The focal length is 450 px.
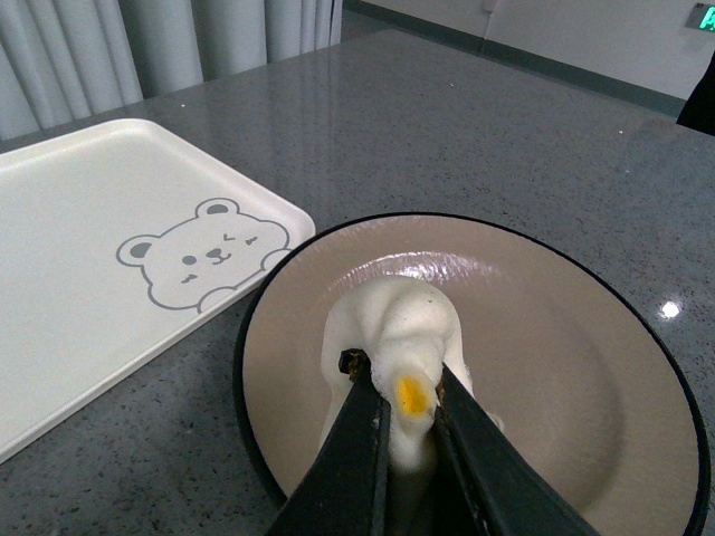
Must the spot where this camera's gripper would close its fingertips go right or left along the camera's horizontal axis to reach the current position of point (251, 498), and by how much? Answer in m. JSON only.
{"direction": "left", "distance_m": 0.058}

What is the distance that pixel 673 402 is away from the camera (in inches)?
8.35

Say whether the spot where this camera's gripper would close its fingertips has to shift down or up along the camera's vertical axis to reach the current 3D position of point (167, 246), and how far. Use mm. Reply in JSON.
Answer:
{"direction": "up", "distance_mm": 42}

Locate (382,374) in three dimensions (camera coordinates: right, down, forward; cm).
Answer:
(0.5, 1.8, 8.0)

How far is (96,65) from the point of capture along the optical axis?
0.453 m

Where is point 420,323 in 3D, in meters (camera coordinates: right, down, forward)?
(0.013, 0.010, 0.091)

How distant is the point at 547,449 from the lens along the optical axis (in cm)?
21.3

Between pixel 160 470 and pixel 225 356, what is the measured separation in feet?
0.231

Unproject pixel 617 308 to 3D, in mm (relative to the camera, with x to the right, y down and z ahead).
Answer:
(149, 20, 254)

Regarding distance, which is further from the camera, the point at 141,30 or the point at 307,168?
the point at 141,30

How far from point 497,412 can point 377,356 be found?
0.167 m

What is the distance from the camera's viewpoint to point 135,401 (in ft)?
0.779

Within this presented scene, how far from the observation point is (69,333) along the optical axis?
0.265 m

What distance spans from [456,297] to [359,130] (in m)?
0.288

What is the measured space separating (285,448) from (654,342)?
19.9 cm

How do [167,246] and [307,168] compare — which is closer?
[167,246]

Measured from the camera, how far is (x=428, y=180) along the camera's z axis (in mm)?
427

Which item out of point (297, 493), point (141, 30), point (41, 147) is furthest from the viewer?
point (141, 30)

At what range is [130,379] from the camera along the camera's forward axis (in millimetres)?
248

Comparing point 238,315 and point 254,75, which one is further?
point 254,75

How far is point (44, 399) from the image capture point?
233 millimetres

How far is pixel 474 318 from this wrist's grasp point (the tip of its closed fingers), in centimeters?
18.0

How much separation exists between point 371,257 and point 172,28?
16.07 inches

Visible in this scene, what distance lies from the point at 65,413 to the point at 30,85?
1.166ft

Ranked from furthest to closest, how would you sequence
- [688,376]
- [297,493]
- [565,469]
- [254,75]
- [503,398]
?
[254,75], [688,376], [503,398], [565,469], [297,493]

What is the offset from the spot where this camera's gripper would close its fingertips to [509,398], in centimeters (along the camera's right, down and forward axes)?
(7.1, 4.4, 13.2)

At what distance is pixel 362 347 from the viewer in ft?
0.313
